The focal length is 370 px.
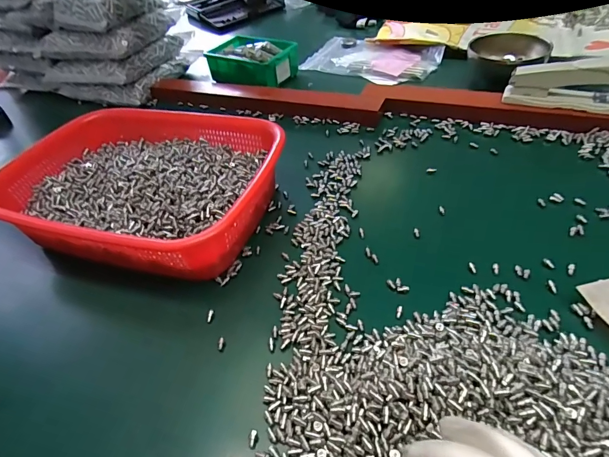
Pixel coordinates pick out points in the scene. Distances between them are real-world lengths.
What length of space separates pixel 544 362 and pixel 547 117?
13.29 inches

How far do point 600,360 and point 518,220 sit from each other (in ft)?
0.479

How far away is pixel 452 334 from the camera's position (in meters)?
0.283

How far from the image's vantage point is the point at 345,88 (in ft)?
2.055

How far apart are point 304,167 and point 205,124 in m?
0.143

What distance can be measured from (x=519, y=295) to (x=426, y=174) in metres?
0.178

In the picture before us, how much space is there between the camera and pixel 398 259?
0.353 m

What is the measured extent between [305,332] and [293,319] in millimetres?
16

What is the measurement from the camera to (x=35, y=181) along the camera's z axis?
0.428 metres

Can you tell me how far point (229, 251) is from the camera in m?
0.354

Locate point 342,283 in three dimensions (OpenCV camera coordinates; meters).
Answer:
(0.034, 0.049, 0.336)

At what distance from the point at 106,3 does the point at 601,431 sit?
0.744 m

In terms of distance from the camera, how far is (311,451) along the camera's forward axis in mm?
240

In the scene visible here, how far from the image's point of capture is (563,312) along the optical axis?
0.296 m

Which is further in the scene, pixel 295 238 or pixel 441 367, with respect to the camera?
pixel 295 238

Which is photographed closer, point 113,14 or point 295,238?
point 295,238

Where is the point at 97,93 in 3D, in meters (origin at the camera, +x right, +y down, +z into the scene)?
(-0.371, -0.241, 0.661)

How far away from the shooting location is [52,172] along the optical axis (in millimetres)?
446

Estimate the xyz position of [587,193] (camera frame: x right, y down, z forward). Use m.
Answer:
(0.287, -0.035, 0.387)

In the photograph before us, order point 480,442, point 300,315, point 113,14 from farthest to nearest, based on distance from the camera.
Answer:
point 113,14 → point 300,315 → point 480,442

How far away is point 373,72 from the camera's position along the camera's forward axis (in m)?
0.639

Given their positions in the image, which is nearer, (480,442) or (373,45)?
(480,442)

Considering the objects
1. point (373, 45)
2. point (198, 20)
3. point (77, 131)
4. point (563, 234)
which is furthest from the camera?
point (198, 20)
